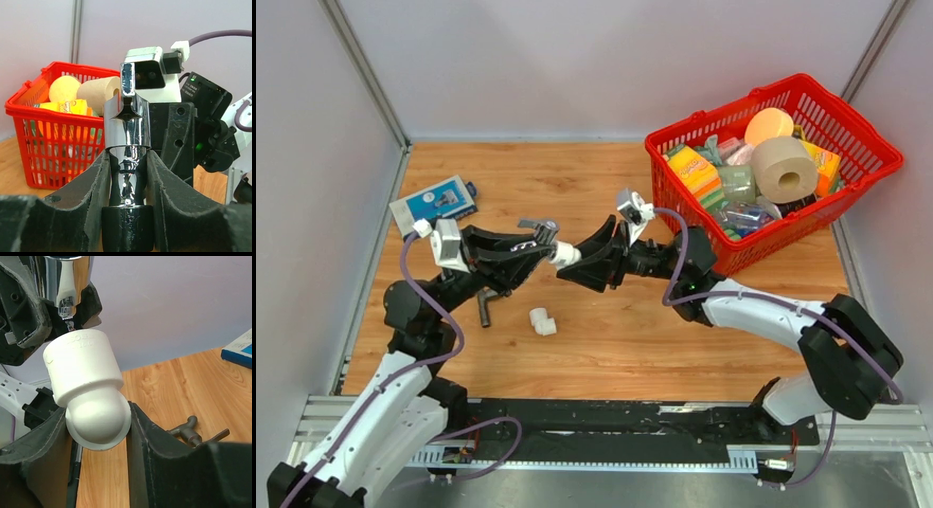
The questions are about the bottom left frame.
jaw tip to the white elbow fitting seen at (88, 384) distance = 4.6 cm
